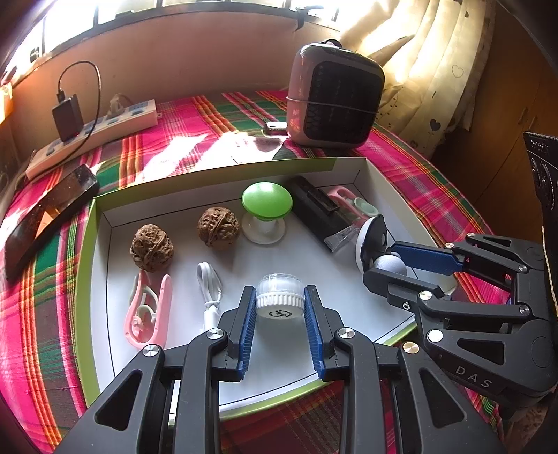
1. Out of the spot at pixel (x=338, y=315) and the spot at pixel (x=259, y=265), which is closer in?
The spot at pixel (x=338, y=315)
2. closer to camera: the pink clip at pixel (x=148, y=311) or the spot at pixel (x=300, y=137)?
The pink clip at pixel (x=148, y=311)
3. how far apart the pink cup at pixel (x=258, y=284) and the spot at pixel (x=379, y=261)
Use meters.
No pink cup in view
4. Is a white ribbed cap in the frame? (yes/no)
Yes
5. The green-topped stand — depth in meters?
0.137 meters
